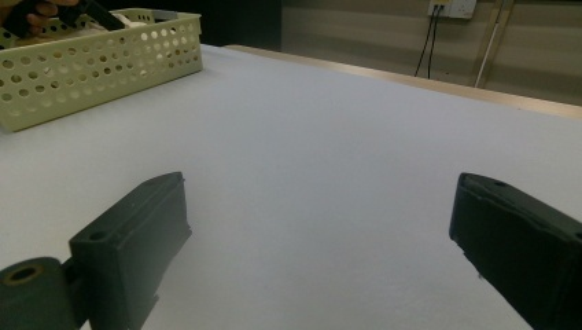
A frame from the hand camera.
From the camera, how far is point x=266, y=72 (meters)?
Roughly 0.474 m

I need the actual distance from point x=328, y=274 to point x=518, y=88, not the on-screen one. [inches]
Roughly 58.6 in

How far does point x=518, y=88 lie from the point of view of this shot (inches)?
Roughly 49.5 in

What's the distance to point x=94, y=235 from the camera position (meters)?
Roughly 0.060 m

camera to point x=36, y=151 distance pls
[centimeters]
Roughly 29.3 cm

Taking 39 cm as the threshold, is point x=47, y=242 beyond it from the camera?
No

